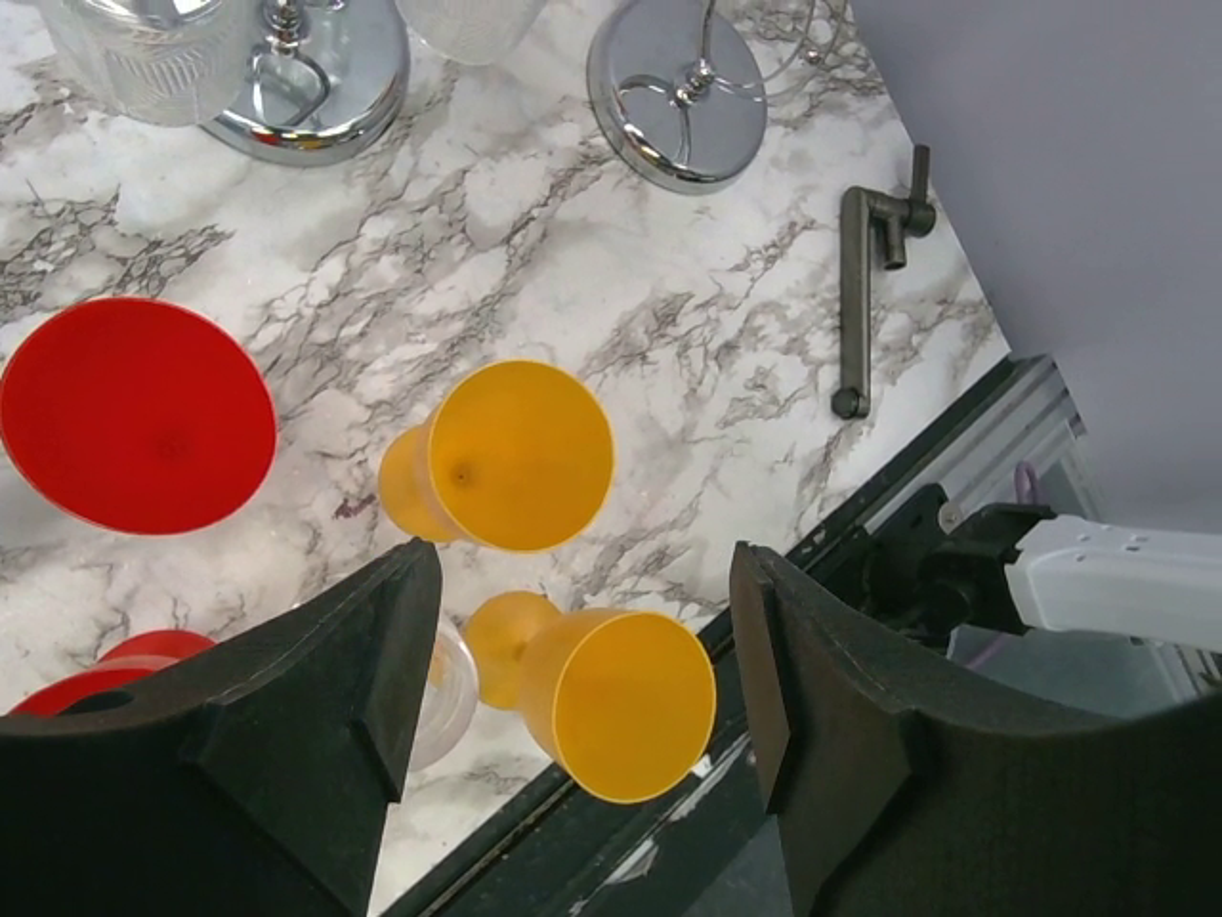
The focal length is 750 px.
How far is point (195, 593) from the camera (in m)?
0.41
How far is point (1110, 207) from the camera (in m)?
0.61
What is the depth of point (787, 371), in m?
0.60
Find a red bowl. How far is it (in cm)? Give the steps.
Pixel: (86, 428)
Edges: (138, 298), (138, 532)
Size in pixels = 532 - 298 = 234 px
Real size ≈ 8.1 cm
Depth = focal length * real size / size in pixels = 750 * 8.1 / 234 = 26.0 cm
